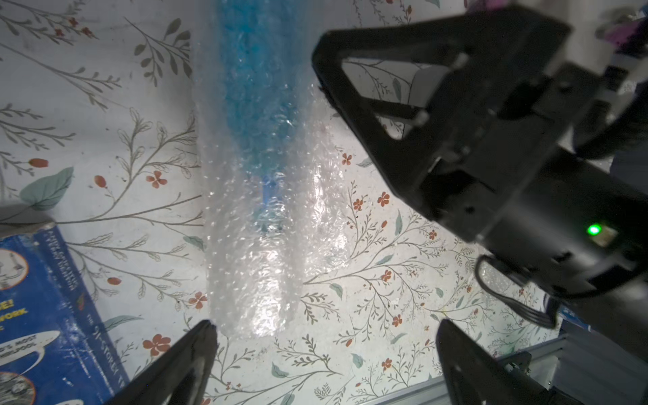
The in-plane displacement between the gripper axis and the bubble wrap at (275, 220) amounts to 3.3 cm to the left and 0.9 cm up.
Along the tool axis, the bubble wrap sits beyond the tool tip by 6.9 cm.
